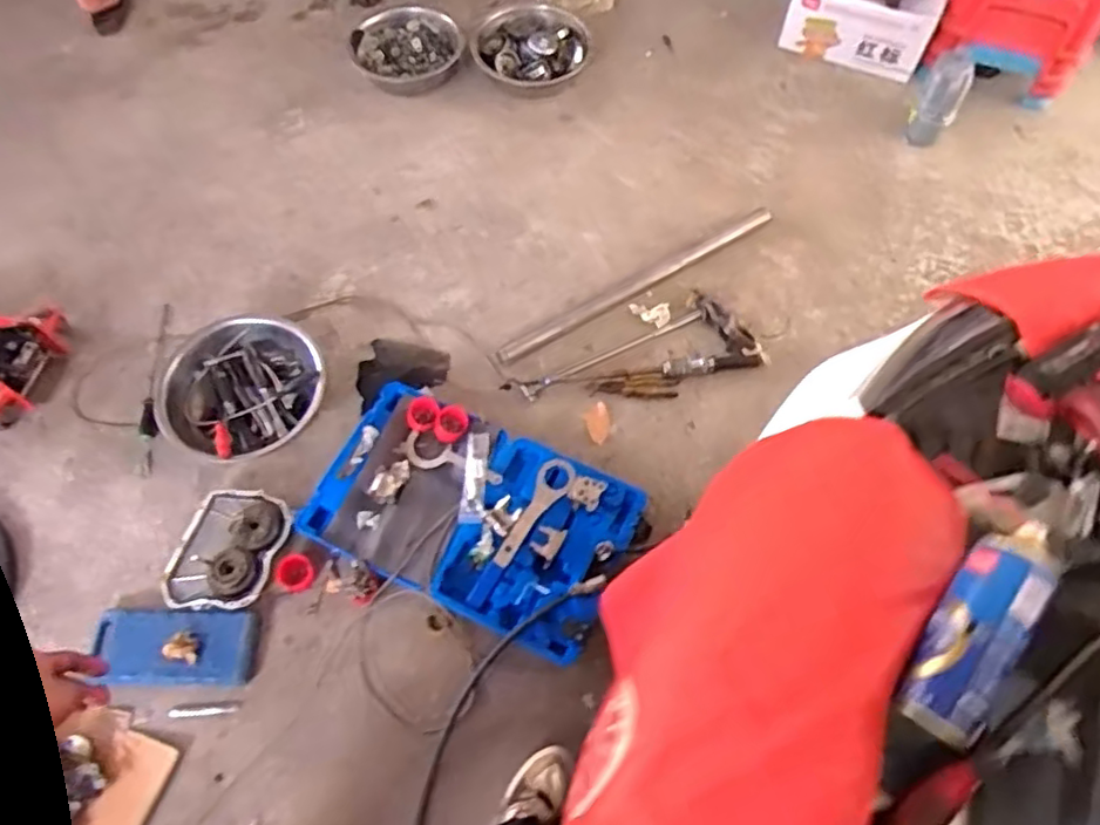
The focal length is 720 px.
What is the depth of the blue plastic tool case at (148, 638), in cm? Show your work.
Opposite edges: (92, 647), (258, 647)
Actual size: about 32.4 cm
Apparent size = 258 - 92 = 166 px
Depth = focal length * actual size / apparent size = 720 * 32.4 / 166 = 140.5 cm
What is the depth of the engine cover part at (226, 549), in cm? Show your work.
Opposite edges: (259, 490), (198, 609)
Actual size: about 27.2 cm
Apparent size = sqrt((259 - 198)^2 + (609 - 490)^2) = 134 px
Depth = focal length * actual size / apparent size = 720 * 27.2 / 134 = 146.1 cm
